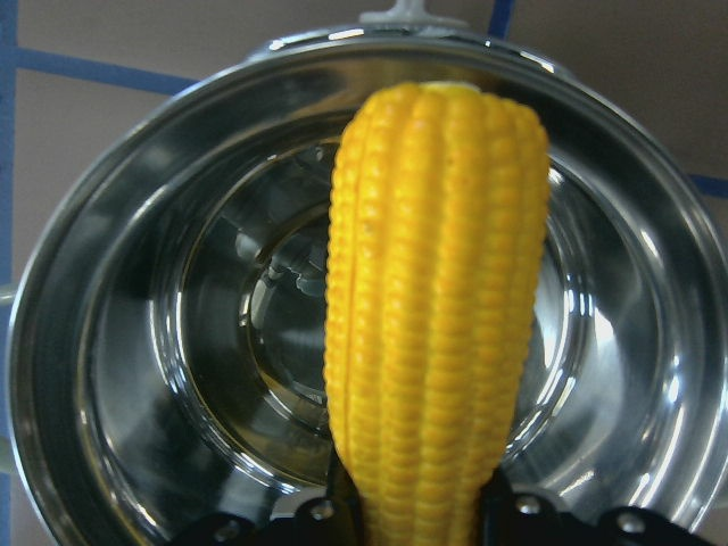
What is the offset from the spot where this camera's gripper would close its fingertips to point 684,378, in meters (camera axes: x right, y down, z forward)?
(0.101, -0.020, 0.028)

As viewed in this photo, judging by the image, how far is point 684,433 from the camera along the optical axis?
0.190 m

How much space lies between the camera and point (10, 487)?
0.332 metres

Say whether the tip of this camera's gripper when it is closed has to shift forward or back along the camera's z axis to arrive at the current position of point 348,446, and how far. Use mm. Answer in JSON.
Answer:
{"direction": "back", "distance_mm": 35}

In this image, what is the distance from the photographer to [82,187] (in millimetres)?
150

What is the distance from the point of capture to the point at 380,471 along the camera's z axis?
122 mm

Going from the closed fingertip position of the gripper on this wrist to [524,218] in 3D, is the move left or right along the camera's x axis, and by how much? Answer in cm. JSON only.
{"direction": "right", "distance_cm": 2.0}

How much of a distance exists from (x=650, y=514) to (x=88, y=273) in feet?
0.546

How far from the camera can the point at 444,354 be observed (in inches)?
4.33

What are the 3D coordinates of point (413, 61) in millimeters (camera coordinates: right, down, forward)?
(13, -60, 150)

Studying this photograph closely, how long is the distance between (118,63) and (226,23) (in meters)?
0.059

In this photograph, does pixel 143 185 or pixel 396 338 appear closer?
pixel 396 338

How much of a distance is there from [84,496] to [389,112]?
0.547 feet

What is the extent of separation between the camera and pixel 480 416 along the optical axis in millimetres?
117

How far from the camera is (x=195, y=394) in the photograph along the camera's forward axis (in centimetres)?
25.1

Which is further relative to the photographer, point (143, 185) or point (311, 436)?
point (311, 436)

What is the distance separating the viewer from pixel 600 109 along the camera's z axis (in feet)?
0.494

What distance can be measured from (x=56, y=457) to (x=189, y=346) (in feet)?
0.271

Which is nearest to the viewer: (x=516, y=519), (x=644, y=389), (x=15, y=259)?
(x=516, y=519)

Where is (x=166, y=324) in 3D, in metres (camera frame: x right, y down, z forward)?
(-0.090, 0.023, 0.233)

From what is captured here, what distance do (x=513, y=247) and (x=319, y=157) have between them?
0.120 meters

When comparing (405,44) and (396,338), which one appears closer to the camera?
(396,338)

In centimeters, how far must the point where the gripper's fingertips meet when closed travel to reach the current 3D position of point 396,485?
4.0

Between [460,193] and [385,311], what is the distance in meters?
0.029

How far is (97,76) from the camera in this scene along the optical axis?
267mm

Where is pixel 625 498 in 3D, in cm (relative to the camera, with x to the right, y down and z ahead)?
(9.9, 8.8, 20.4)

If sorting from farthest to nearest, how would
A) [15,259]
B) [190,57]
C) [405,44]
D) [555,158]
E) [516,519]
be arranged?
[15,259], [190,57], [555,158], [405,44], [516,519]
